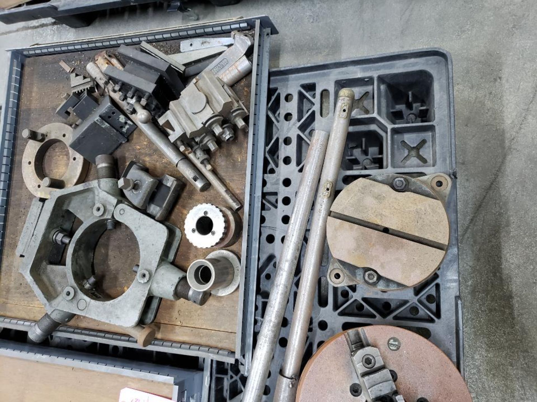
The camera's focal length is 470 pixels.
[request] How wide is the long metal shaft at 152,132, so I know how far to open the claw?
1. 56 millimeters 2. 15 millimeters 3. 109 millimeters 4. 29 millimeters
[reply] 4.
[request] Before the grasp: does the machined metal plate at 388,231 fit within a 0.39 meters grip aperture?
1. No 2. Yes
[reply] 2.
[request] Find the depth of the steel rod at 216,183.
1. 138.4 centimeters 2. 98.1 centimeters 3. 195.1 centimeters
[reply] 2.
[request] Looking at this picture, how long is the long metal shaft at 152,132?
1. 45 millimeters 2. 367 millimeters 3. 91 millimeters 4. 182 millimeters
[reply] 2.
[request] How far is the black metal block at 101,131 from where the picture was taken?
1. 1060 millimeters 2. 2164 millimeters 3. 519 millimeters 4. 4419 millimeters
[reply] 1.
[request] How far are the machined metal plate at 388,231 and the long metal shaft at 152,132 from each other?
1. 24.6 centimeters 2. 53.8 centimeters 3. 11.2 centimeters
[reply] 2.
